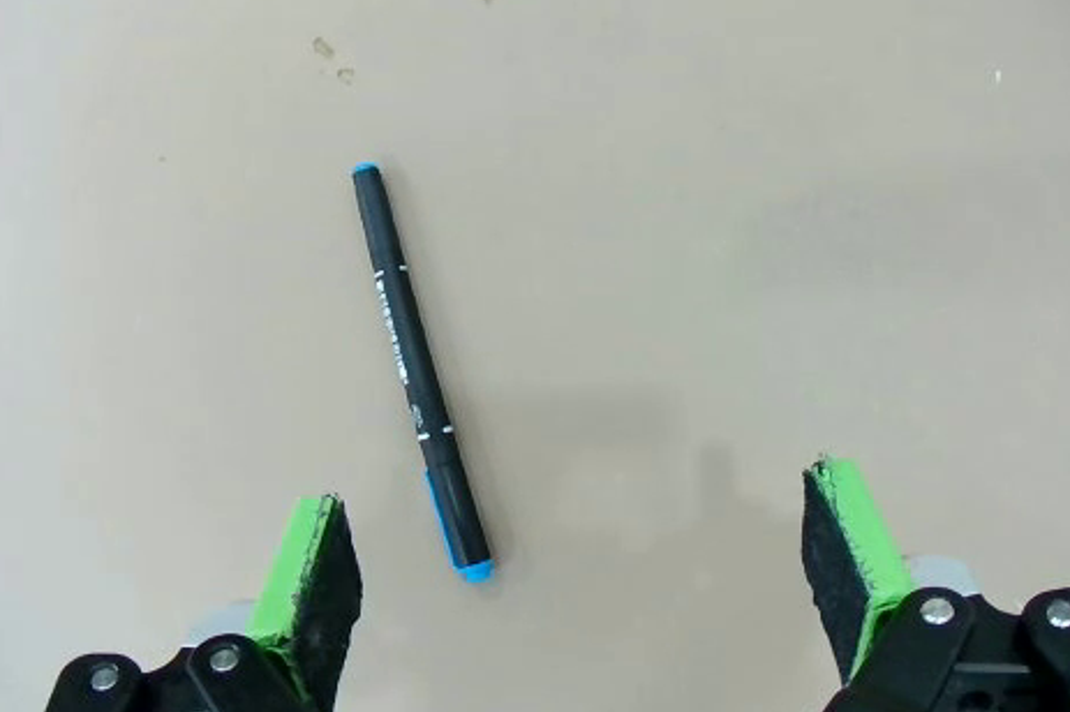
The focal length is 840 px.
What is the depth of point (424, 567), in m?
0.246
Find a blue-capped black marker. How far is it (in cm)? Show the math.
Position in the image: (419, 364)
Edges: (358, 167), (477, 581)
Size in the image = √((477 - 358)² + (581 - 167)²) = 431 px
True size ≈ 13.0 cm
Distance = focal length × true size / size in the image = 840 × 13.0 / 431 = 25.3 cm
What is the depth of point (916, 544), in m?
0.223
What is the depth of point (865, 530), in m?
0.115
